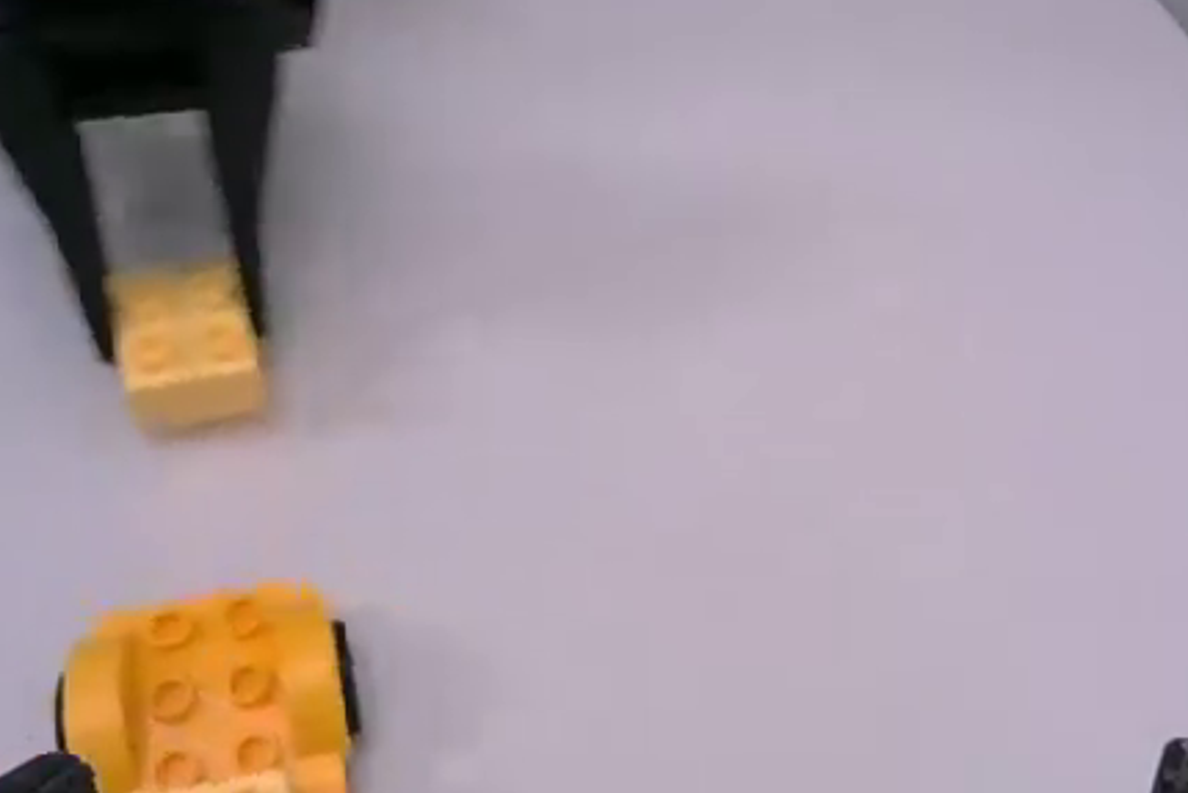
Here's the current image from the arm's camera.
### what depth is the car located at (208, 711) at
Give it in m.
0.233 m.

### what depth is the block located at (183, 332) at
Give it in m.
0.277 m.

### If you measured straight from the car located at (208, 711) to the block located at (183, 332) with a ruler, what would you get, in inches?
3.9 in.

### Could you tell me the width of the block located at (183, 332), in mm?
34 mm.

